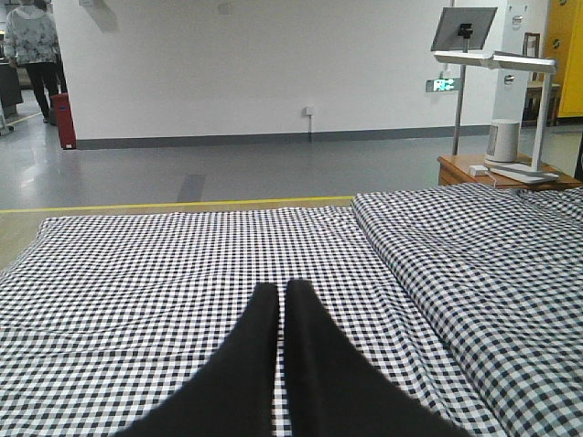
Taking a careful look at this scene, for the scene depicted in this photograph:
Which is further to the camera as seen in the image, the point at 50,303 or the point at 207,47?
the point at 207,47

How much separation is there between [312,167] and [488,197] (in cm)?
261.4

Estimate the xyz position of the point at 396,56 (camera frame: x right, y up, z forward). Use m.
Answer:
(1.064, 1.646, 4.558)

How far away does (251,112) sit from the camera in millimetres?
4695

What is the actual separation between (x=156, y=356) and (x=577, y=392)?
26.29 inches

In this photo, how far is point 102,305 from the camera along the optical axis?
1.000m

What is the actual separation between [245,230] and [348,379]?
4.300 feet

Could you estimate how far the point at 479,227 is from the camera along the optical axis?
46.79 inches

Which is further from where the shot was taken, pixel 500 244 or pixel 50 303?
pixel 500 244

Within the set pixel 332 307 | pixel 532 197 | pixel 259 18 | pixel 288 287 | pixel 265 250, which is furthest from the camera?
pixel 259 18

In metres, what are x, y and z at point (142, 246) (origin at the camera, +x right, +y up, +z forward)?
(-0.425, -0.080, 1.289)

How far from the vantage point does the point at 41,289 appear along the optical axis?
3.521 ft

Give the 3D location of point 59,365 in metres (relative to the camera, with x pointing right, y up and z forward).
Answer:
(-0.415, -0.262, 0.817)

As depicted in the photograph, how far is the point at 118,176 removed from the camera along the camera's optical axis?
3.770m

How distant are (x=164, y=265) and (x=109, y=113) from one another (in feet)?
12.978

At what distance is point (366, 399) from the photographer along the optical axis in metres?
0.068

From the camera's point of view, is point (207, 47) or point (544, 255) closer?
point (544, 255)

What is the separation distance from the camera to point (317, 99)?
468.0 centimetres

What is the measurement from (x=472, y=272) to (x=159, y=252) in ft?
2.603

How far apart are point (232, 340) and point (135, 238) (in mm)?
1341

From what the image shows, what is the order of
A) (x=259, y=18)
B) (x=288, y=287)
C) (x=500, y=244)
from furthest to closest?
1. (x=259, y=18)
2. (x=500, y=244)
3. (x=288, y=287)

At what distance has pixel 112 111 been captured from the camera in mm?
4603

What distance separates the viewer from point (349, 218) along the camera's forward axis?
4.773ft
